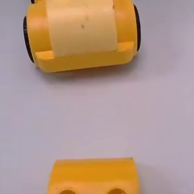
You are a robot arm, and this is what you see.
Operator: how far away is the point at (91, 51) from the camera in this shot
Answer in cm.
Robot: 12.6 cm
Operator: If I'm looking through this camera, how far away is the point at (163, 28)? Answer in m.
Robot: 0.168 m
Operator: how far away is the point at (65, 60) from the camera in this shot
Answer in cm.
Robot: 12.9 cm
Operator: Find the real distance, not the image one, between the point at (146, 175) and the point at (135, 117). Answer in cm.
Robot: 3.0 cm
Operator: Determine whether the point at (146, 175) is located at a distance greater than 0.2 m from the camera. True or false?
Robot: false
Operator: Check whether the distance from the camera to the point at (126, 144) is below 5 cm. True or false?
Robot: false
